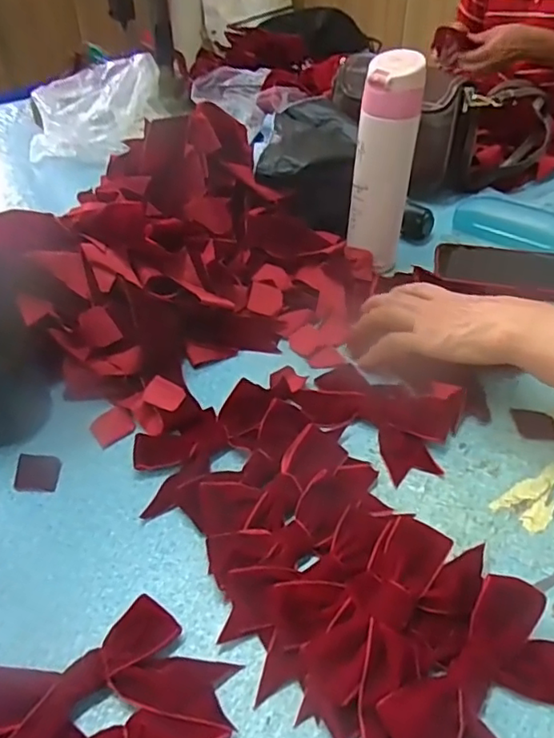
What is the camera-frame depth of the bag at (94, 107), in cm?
88.7
